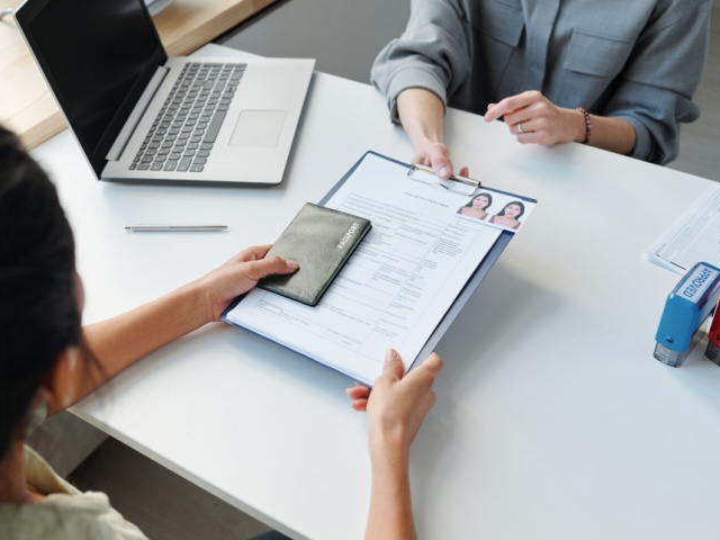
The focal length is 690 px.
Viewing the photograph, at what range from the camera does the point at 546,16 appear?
1.19 m

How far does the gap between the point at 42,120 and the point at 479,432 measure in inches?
34.2

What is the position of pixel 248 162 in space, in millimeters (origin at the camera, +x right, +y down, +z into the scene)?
(-168, -162, 1032)

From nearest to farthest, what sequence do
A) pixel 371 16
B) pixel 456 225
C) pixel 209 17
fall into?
pixel 456 225 → pixel 209 17 → pixel 371 16

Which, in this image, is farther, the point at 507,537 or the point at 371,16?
the point at 371,16

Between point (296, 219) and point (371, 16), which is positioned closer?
point (296, 219)

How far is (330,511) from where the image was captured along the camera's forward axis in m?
0.64

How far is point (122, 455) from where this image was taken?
1.48 metres

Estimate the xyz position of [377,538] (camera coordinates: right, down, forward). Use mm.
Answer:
(15, 232, 596)

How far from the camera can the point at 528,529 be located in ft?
2.05

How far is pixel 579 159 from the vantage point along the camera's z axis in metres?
1.03

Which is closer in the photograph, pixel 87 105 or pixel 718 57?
pixel 87 105

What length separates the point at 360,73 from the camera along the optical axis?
2.27m

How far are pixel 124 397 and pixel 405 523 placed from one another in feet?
1.11

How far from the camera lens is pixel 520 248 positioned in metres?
0.90

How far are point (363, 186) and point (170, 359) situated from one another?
1.16 feet

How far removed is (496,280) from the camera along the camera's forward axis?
0.86 m

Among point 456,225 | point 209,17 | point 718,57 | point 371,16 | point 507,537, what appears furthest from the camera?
point 718,57

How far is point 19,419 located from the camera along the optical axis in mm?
477

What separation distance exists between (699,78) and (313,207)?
725mm

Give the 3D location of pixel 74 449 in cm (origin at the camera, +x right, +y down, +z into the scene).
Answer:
(-59, 37, 141)

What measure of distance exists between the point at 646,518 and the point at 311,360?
14.3 inches

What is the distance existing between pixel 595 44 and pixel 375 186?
511mm
